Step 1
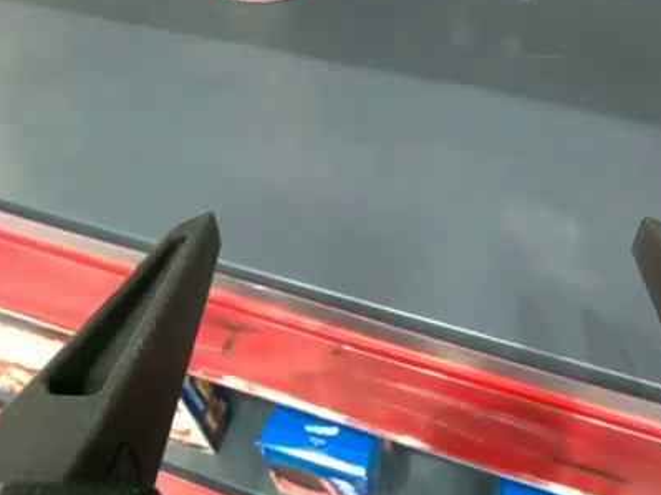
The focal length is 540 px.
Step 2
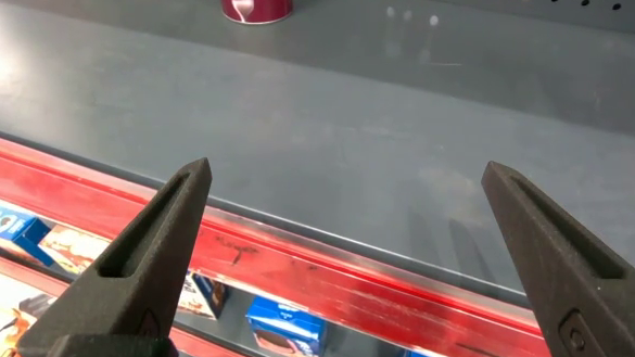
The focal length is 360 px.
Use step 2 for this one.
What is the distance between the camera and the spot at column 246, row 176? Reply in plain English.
Estimated at 9.0 in.
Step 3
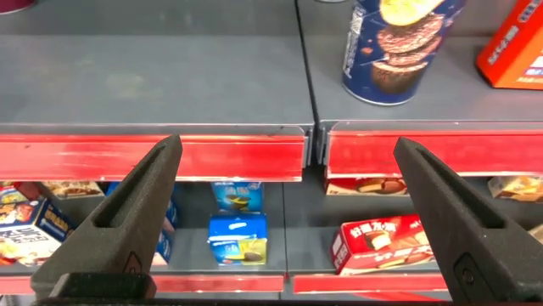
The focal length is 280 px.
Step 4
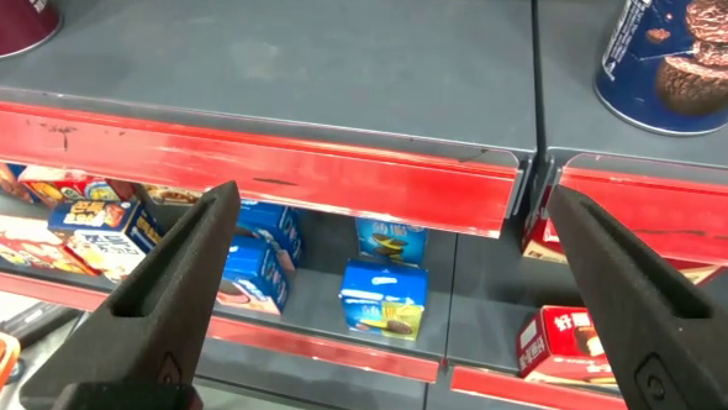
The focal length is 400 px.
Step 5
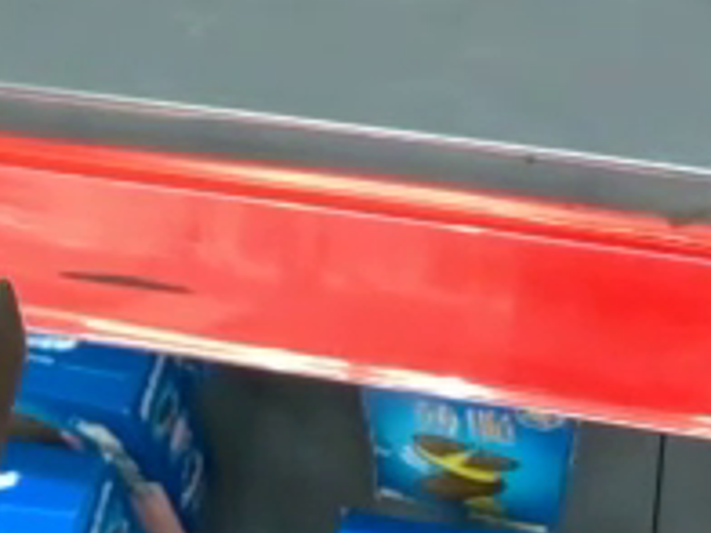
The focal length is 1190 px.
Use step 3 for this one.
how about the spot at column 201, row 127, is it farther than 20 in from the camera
no
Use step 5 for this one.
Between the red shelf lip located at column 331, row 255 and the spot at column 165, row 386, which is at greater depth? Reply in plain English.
It would be the spot at column 165, row 386.
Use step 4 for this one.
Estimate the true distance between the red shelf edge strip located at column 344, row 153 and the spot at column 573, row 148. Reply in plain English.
It's about 4.3 in.
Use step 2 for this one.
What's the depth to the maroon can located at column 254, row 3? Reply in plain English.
13.6 in, roughly.
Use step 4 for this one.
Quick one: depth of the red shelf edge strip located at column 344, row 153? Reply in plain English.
The red shelf edge strip located at column 344, row 153 sits about 8.1 in away.
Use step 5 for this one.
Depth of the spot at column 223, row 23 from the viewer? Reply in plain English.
Depth: 9.1 in.
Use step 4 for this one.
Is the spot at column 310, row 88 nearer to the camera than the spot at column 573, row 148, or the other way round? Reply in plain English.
The spot at column 573, row 148 is nearer.
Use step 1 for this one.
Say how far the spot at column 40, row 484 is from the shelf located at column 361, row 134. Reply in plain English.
I'd say 9.1 in.
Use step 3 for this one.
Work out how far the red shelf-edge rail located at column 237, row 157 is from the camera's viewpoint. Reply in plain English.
Maybe 8.8 in.
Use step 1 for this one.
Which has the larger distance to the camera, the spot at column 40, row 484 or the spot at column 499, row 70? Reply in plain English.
The spot at column 499, row 70 is more distant.
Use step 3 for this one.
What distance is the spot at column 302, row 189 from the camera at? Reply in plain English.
25.1 in from the camera.
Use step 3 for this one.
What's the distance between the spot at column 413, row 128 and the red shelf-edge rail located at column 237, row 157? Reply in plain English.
My estimate is 5.5 in.
